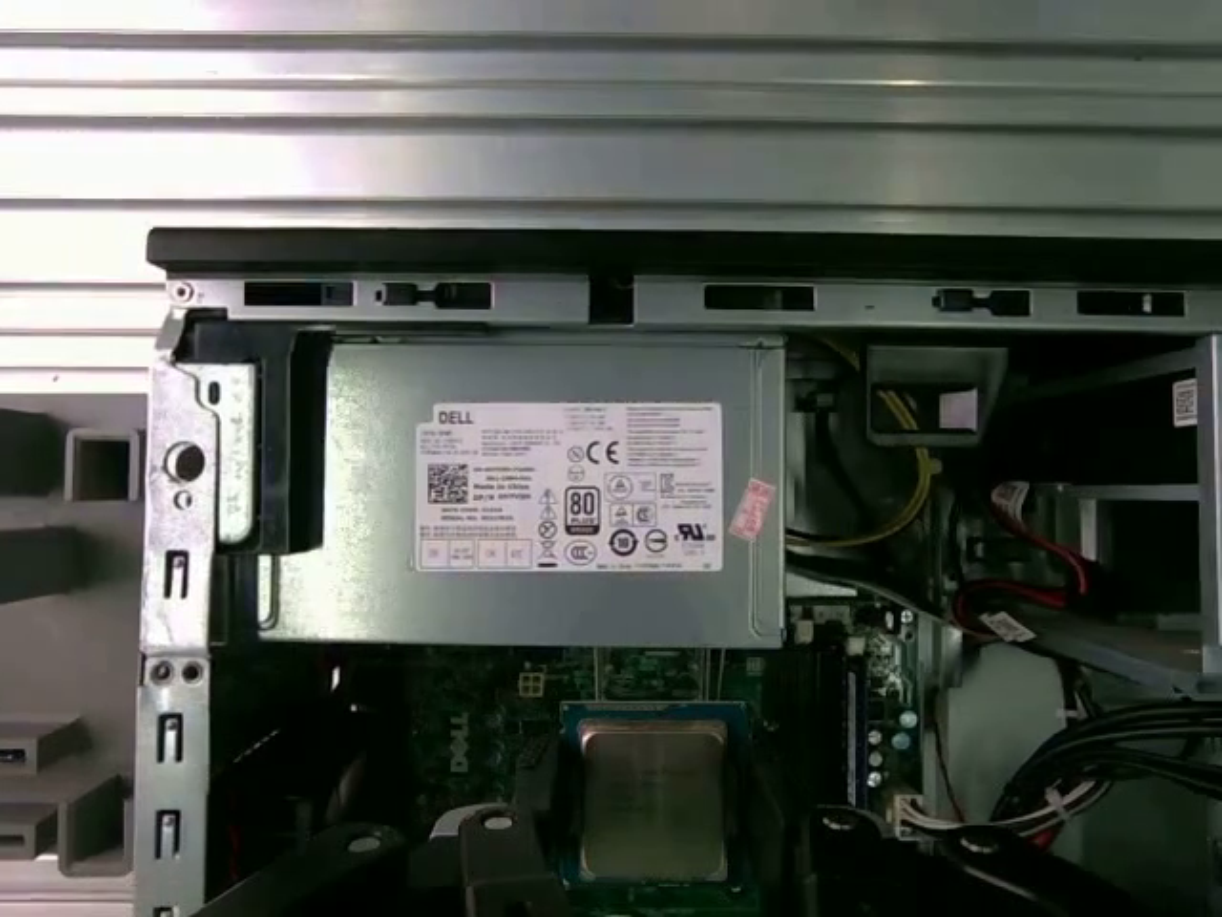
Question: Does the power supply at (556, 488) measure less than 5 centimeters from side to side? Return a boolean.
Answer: false

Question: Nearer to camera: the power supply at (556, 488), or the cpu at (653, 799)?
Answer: Closer: the cpu

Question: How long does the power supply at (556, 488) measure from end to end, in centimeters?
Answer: Roughly 11.6 centimeters at its longest.

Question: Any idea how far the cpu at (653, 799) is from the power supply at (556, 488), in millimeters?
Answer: ~77 millimeters

